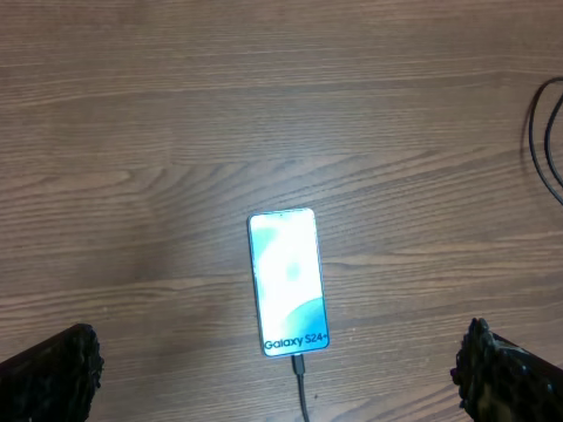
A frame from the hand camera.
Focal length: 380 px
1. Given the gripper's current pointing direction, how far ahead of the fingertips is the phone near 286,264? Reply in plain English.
29 centimeters along the approach axis.
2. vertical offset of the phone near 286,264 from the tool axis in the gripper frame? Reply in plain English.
Go 17 centimeters down.
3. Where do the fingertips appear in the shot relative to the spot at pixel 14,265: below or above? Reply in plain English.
The fingertips appear below the spot at pixel 14,265 in the shot.
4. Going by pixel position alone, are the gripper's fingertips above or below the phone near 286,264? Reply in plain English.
In the picture, the gripper's fingertips are below the phone near 286,264.
